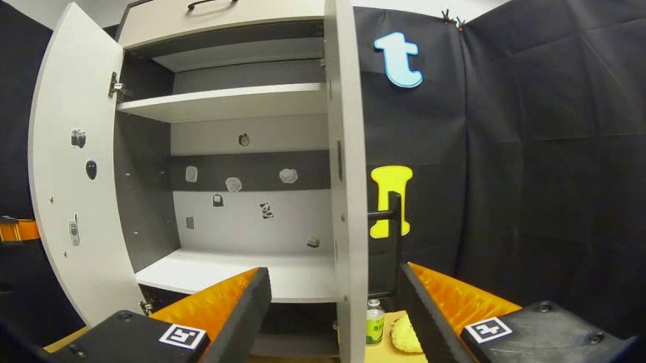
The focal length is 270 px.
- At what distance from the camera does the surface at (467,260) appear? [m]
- The camera is 1.078m from the surface at (467,260).
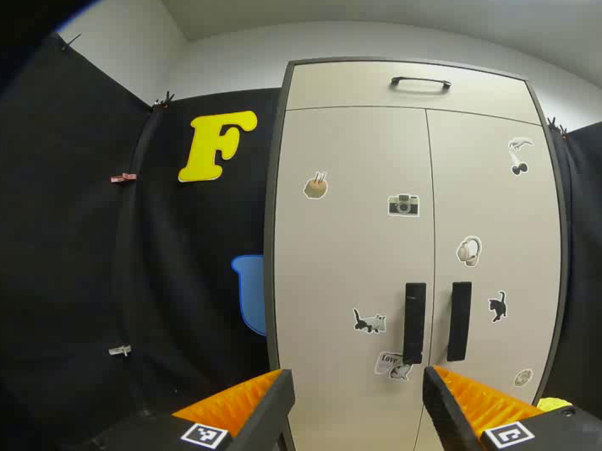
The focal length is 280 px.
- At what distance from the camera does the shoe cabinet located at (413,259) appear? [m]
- The camera is 0.385m from the shoe cabinet located at (413,259).
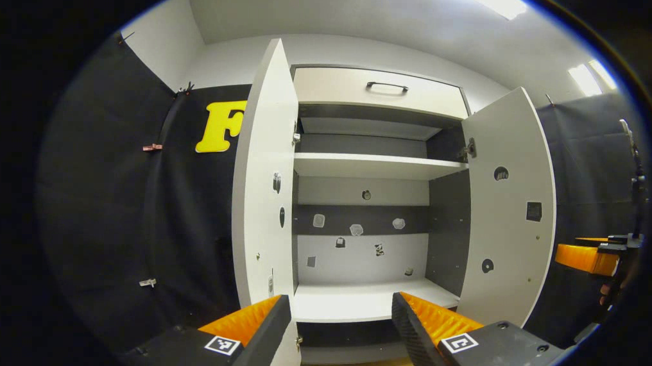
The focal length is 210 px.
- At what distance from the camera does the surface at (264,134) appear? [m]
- The camera is 0.258m from the surface at (264,134).
